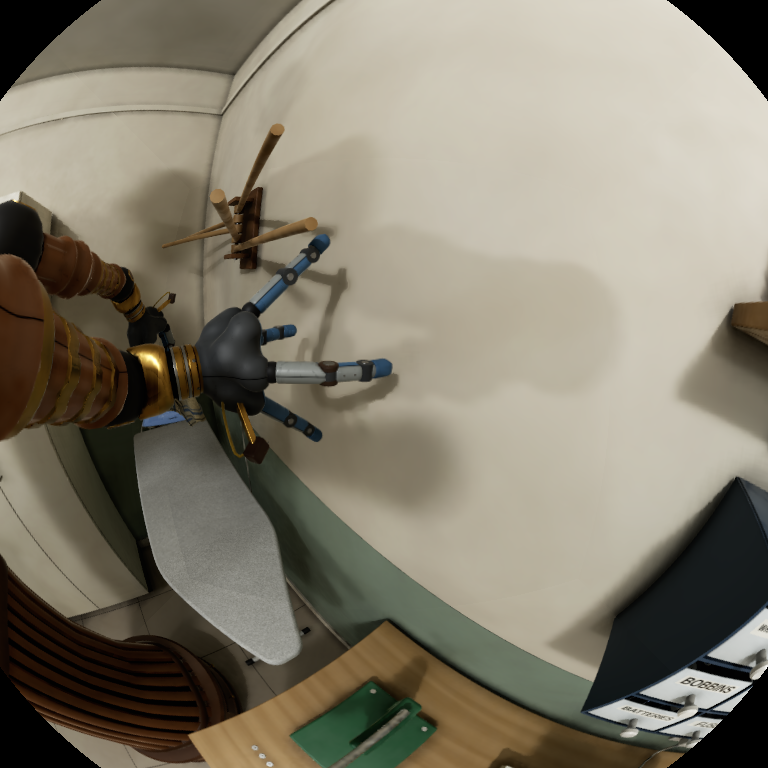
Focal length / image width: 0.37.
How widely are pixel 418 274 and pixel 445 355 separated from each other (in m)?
0.104

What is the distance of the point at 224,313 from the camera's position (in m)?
0.290

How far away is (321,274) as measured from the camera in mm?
462

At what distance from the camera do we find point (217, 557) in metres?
0.562

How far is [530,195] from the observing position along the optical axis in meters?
0.213

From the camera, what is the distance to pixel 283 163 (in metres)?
0.486

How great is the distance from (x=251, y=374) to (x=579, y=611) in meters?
0.513

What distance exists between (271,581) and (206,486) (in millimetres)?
423

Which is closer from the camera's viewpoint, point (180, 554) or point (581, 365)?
point (581, 365)

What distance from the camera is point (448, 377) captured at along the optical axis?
13.14 inches

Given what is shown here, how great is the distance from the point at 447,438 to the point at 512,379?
0.118 metres

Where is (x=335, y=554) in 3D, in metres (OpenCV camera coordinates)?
(-0.133, 0.469, 0.689)

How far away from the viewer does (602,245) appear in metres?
0.182

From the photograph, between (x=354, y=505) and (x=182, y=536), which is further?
(x=182, y=536)

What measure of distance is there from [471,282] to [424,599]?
57.1cm

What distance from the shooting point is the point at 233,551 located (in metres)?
0.593

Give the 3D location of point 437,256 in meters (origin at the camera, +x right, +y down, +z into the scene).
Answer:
(0.062, -0.147, 0.306)

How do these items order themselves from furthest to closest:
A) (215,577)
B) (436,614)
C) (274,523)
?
(274,523) → (215,577) → (436,614)

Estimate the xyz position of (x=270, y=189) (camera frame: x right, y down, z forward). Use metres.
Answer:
(-0.272, -0.465, 0.541)

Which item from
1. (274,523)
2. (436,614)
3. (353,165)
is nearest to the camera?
(353,165)

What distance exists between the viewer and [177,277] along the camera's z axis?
1.026 meters

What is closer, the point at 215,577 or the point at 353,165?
the point at 353,165

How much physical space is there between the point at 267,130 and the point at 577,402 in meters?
0.909
